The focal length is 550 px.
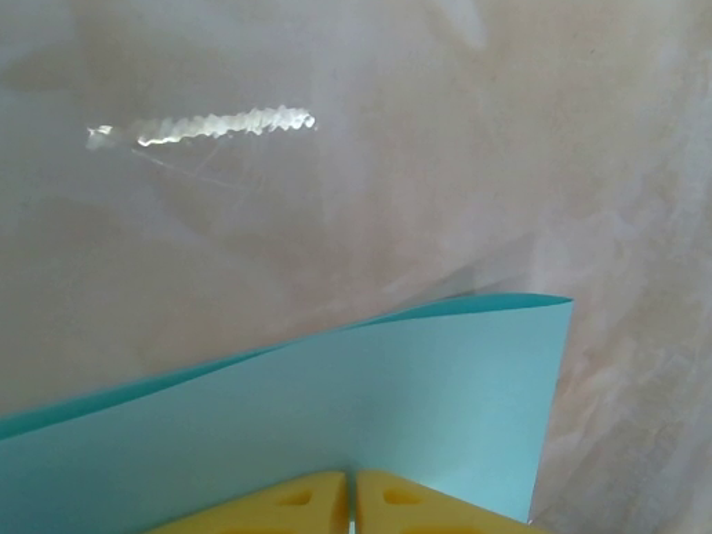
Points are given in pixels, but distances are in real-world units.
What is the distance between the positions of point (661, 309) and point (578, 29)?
8.4cm

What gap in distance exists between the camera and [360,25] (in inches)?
2.81

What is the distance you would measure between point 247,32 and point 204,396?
0.045 meters

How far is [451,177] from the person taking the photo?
0.288 ft

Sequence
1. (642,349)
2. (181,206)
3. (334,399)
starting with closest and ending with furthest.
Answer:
(181,206) < (334,399) < (642,349)

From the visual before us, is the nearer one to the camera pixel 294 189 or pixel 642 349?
pixel 294 189

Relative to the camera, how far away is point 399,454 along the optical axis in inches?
3.82

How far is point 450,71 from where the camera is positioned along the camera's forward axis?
0.082m

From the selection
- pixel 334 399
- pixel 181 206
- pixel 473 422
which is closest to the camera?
pixel 181 206

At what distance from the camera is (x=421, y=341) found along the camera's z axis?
0.302 ft

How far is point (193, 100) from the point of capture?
0.201 feet

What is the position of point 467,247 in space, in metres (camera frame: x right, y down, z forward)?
(0.019, -0.003, 0.094)

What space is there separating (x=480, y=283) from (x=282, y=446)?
4.5 centimetres

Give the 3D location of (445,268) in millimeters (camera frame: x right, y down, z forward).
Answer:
(15, 0, 92)

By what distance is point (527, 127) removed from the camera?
9.6cm

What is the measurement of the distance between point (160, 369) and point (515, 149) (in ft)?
0.222

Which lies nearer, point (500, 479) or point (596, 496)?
point (500, 479)

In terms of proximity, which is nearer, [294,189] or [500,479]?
[294,189]

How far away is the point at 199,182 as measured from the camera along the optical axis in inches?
2.52

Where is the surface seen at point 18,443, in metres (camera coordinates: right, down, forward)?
(-0.038, 0.020, 0.058)

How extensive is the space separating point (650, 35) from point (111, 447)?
0.120m

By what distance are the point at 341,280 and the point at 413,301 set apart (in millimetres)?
16

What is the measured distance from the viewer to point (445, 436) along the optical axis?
0.104 meters
